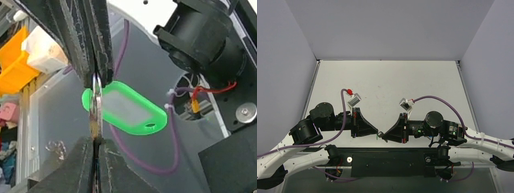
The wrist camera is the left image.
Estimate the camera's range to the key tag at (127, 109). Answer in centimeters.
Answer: roughly 15 cm
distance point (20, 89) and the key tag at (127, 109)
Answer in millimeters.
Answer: roughly 903 mm
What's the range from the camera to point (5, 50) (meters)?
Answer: roughly 1.00 m
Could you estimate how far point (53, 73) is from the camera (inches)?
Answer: roughly 36 in
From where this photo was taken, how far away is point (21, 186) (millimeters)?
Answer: roughly 753 mm
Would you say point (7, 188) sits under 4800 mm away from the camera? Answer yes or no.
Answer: yes
